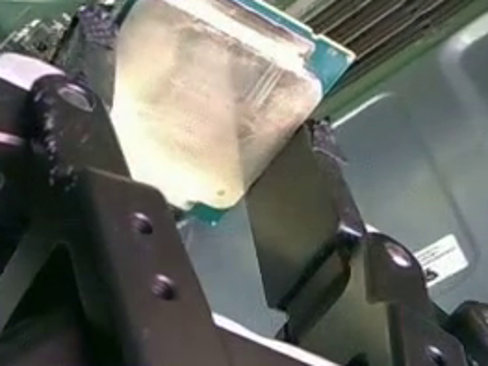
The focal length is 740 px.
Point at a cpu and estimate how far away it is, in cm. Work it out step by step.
Pixel: (212, 103)
Edges: (114, 42), (286, 142)
Apparent size = √((286 − 114)² + (142 − 42)²) = 199 px
True size ≈ 4.1 cm
Distance from the camera = focal length × true size / apparent size = 740 × 4.1 / 199 = 15.2 cm
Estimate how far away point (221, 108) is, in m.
0.147
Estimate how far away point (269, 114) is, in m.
0.148
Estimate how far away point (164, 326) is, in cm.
7.3
